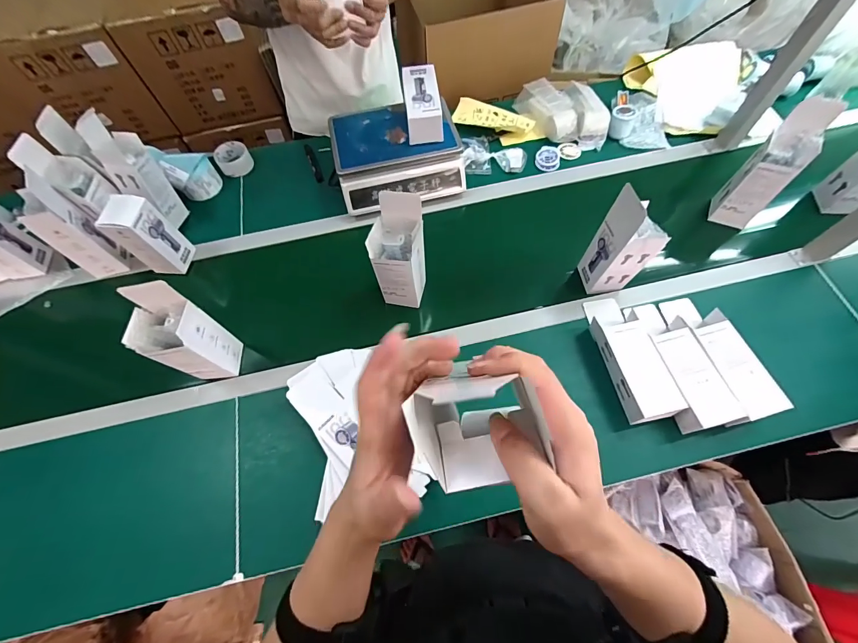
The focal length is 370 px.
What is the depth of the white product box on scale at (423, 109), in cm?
82.3
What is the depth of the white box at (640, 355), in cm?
68.7
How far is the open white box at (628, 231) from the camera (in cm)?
68.1
